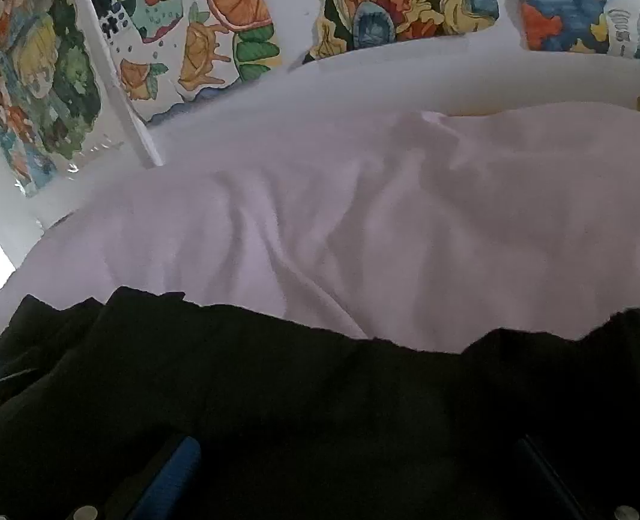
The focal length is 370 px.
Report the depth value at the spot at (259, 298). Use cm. Approx. 25.4 centimeters
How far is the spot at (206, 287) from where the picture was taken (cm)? Approx. 27.4 centimeters
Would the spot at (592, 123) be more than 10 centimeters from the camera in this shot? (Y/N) Y
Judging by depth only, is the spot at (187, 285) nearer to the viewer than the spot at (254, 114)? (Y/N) Y
